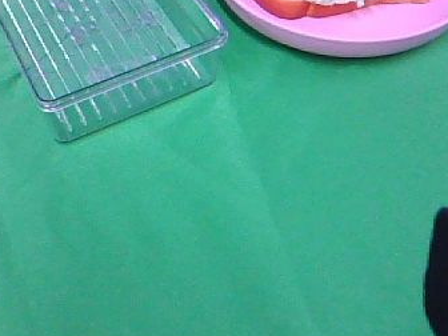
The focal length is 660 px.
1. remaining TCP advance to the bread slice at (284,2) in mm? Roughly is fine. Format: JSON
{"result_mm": 384}
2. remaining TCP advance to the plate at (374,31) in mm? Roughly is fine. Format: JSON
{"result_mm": 372}
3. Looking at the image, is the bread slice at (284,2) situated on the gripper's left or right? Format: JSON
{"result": "right"}
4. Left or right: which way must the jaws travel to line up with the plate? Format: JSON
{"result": "right"}
